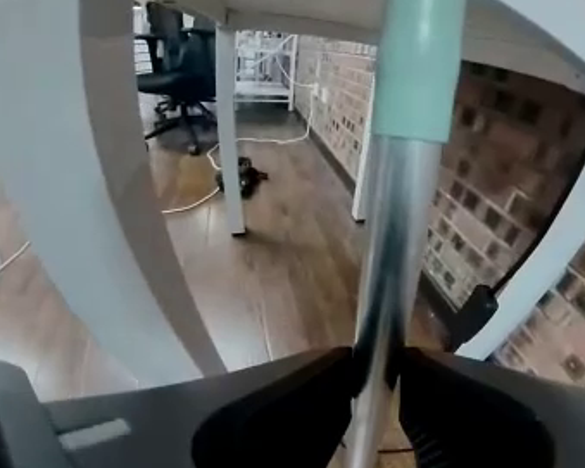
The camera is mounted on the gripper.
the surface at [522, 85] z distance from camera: 32.9 cm
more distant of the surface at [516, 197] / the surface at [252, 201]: the surface at [252, 201]
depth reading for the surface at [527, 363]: 39.0 cm
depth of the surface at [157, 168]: 150.1 cm
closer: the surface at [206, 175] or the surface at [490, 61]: the surface at [490, 61]
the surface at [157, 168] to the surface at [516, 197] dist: 168.3 cm
